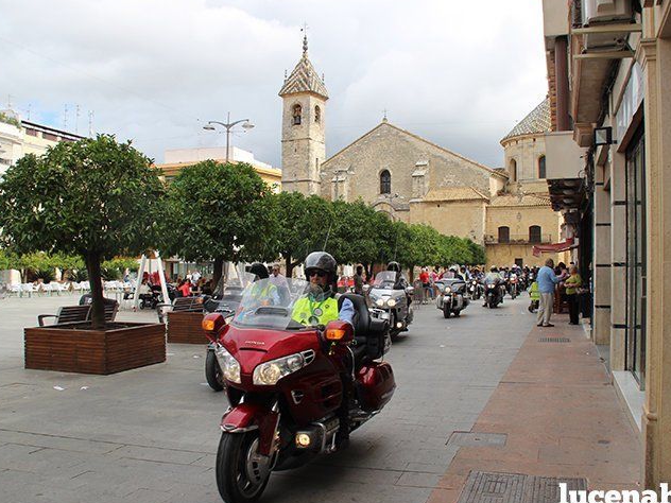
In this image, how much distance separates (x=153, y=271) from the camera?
24172 millimetres

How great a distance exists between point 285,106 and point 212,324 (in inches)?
2452

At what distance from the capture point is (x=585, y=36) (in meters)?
6.19

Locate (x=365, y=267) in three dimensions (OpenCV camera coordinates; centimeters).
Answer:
(165, 90, 3634)

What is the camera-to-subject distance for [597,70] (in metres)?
8.36

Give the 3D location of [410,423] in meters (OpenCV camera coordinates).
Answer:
(0.76, 1.75, 6.77)

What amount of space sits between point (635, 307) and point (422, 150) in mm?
61072

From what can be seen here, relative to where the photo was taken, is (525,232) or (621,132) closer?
(621,132)

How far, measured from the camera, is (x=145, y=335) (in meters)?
10.4

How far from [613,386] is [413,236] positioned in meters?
34.5

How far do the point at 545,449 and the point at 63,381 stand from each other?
6.46 m

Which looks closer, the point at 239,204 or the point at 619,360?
the point at 619,360

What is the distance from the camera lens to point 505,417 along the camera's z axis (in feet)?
22.8

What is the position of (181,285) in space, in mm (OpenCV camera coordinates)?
(-5451, 1218, 23516)

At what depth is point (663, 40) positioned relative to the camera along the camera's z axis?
4282 millimetres

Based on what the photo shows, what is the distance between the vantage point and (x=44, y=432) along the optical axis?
639 cm

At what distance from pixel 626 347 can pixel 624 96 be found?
3.28m

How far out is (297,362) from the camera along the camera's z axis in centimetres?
446

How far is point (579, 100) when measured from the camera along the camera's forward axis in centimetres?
964

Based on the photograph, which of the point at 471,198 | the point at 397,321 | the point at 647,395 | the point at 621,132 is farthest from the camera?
the point at 471,198

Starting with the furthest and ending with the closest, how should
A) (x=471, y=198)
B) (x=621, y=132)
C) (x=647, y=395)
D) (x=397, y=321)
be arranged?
(x=471, y=198) > (x=397, y=321) > (x=621, y=132) > (x=647, y=395)

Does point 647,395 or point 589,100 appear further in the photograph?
point 589,100

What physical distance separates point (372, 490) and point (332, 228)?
85.3 feet
